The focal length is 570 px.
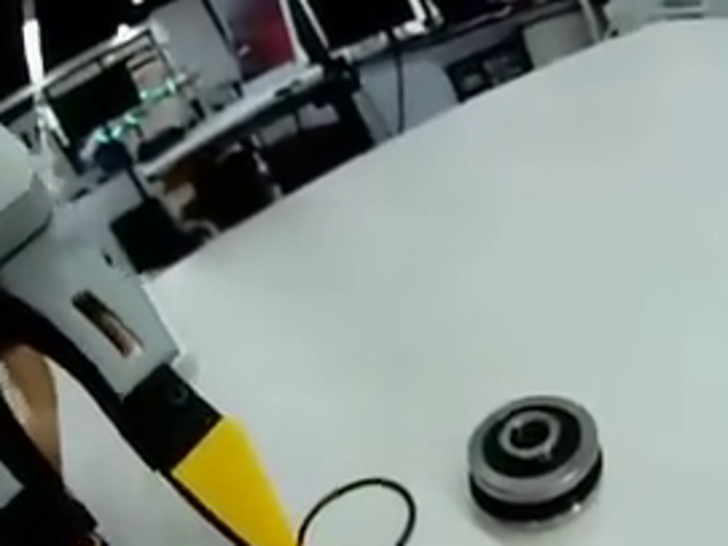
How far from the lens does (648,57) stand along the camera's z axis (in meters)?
0.67

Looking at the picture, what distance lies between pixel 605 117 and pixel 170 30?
180.67 inches

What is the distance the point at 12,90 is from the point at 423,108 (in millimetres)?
4050

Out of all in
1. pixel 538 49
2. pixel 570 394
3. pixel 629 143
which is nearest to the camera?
pixel 570 394

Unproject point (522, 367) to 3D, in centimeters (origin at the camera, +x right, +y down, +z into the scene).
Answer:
(6.5, 3.6, 22.3)

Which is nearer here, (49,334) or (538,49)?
(49,334)

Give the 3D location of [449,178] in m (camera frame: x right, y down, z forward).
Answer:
(0.072, -0.080, 0.470)

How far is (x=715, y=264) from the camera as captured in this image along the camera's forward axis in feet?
0.76

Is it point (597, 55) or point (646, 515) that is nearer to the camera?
point (646, 515)

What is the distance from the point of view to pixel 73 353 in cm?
13.6

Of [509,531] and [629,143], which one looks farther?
[629,143]

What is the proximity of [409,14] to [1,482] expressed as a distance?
278.9cm

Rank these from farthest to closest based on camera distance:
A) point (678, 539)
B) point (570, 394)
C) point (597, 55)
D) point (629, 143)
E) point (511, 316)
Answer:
point (597, 55) > point (629, 143) > point (511, 316) > point (570, 394) > point (678, 539)

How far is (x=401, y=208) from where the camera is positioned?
1.469 feet

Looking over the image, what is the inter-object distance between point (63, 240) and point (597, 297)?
0.22 meters

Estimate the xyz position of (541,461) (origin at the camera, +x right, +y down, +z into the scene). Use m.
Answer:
(0.052, 0.052, 0.152)

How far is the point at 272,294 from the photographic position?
15.40 inches

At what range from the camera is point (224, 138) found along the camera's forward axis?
0.69m

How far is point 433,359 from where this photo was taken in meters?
0.25

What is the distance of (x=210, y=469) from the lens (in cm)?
12.6

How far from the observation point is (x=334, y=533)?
17.9 centimetres

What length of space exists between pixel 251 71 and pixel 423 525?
0.84 meters

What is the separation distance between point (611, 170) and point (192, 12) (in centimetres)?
472.1
